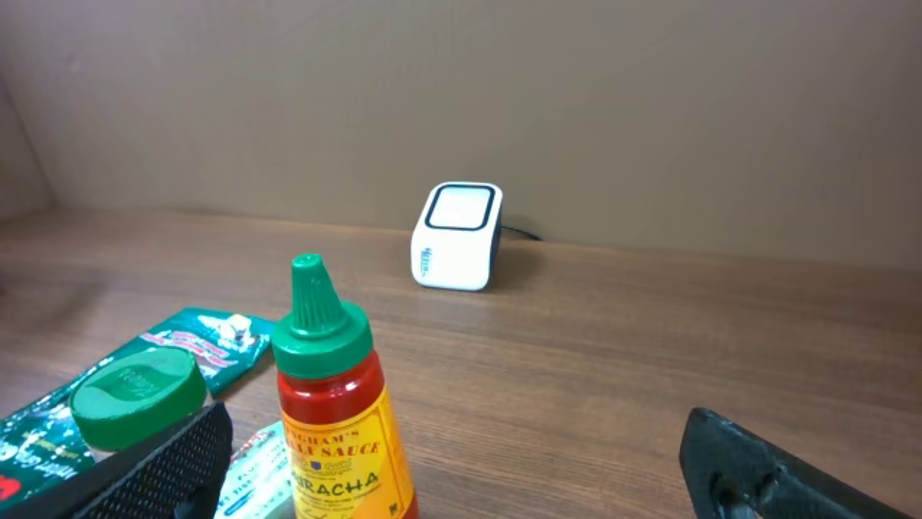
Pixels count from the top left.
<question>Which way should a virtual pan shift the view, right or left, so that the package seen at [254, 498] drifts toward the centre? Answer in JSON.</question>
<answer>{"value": "left"}</answer>
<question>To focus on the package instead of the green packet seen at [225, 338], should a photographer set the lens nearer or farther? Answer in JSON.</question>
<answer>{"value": "nearer"}</answer>
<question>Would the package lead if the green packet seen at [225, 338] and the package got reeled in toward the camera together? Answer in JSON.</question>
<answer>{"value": "yes"}</answer>
